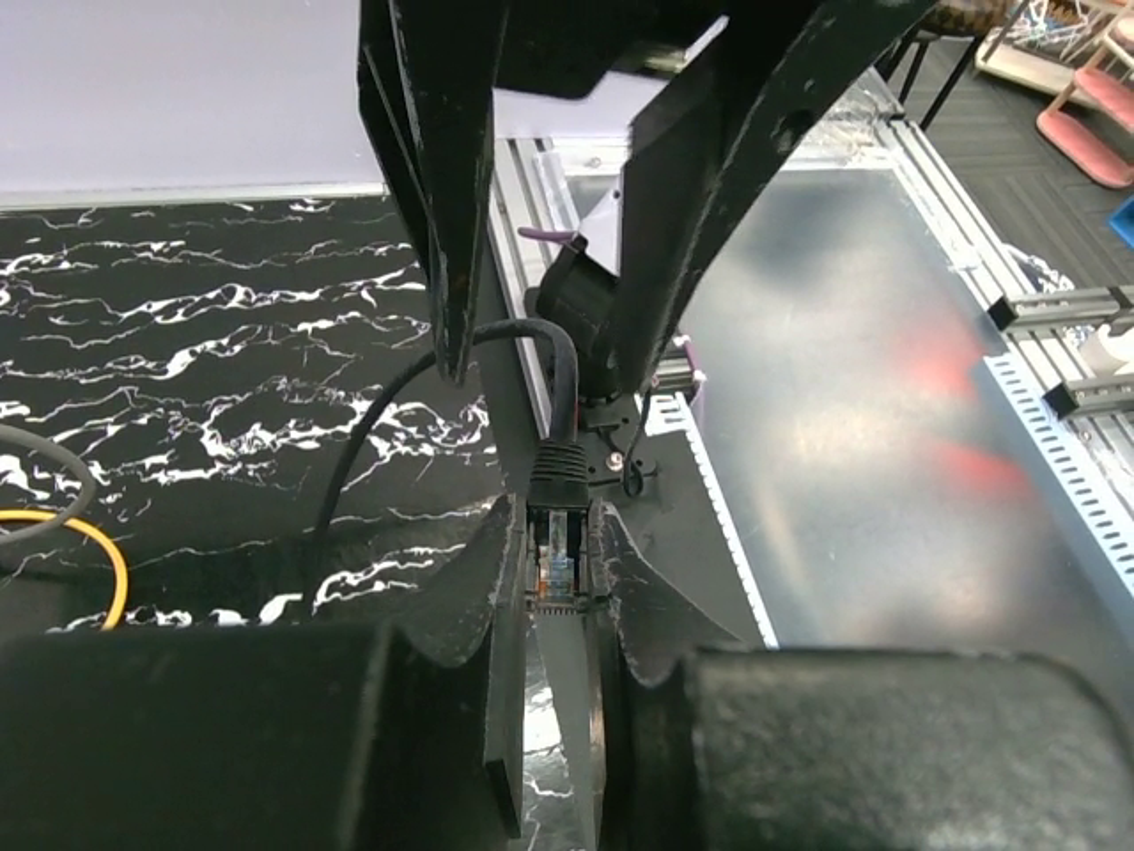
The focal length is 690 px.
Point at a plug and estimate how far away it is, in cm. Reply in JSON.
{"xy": [557, 491], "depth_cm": 14.1}
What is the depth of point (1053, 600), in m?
0.568
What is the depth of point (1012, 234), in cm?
224.2
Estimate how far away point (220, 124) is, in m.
0.645
